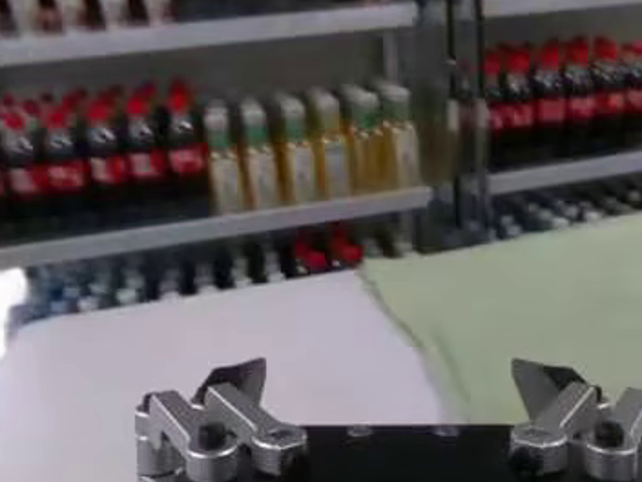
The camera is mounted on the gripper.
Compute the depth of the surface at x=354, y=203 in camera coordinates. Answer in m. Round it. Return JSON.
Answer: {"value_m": 1.18}
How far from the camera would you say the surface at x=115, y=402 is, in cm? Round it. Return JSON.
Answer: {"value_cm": 49}
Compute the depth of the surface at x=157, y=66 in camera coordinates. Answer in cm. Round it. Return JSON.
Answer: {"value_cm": 139}
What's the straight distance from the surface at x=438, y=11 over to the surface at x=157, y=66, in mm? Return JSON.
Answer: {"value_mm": 673}
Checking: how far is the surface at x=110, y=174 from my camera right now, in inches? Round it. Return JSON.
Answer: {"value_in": 44}
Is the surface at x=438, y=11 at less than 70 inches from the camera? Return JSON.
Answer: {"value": true}
